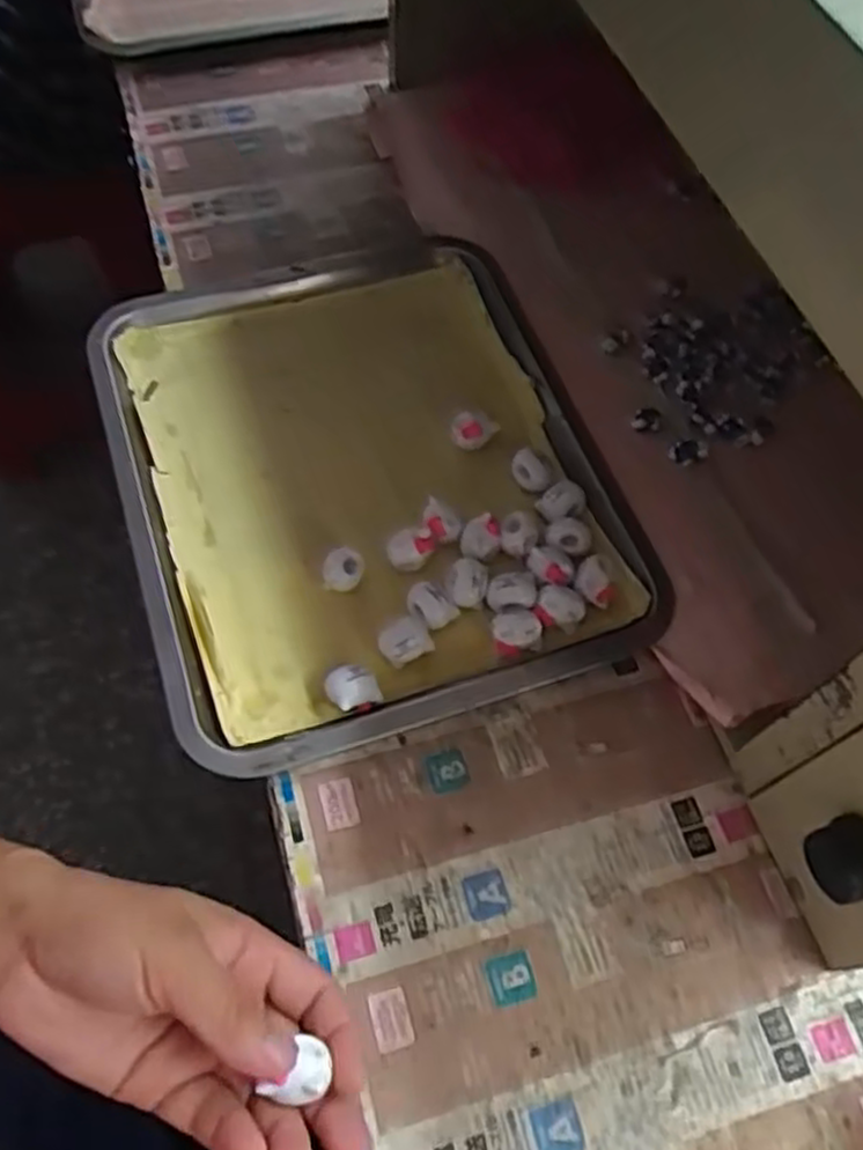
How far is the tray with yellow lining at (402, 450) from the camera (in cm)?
51.1
